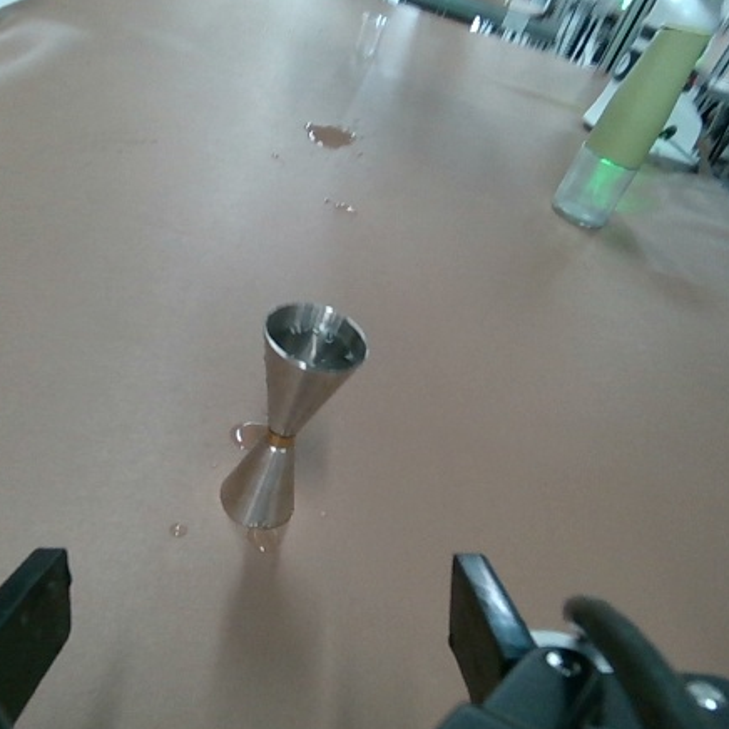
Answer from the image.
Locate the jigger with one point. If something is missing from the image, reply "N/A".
(293,417)
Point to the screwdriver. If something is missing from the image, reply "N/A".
N/A
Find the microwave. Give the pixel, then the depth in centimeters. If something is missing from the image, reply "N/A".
N/A
